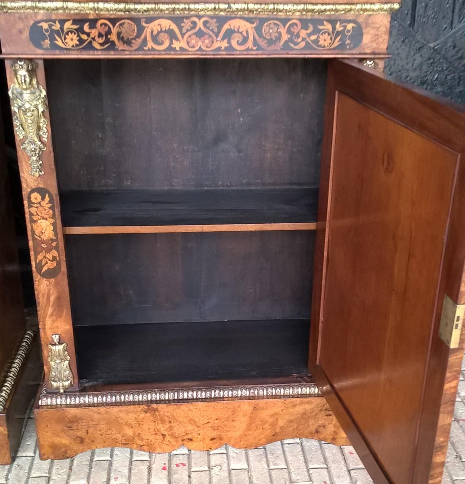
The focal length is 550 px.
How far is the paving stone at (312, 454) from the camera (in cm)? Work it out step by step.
Opposite edges: (309, 439), (317, 468)
Actual size ≈ 8.5 cm
Size in the image = √((317 − 309)² + (468 − 439)²) = 30 px
Distance = focal length × actual size / size in the image = 550 × 8.5 / 30 = 155.8 cm
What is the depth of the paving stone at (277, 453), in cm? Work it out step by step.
Opposite edges: (275, 442), (279, 468)
Actual size ≈ 7.7 cm
Size in the image = √((279 − 275)² + (468 − 442)²) = 26 px
Distance = focal length × actual size / size in the image = 550 × 7.7 / 26 = 162.9 cm
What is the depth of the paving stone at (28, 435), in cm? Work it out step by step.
Opposite edges: (32, 417), (20, 457)
Actual size ≈ 12.3 cm
Size in the image = √((32 − 20)² + (457 − 417)²) = 42 px
Distance = focal length × actual size / size in the image = 550 × 12.3 / 42 = 161.1 cm
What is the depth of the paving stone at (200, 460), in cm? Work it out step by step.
Opposite edges: (199, 451), (199, 471)
Actual size ≈ 5.7 cm
Size in the image = 471 − 451 = 20 px
Distance = focal length × actual size / size in the image = 550 × 5.7 / 20 = 156.8 cm
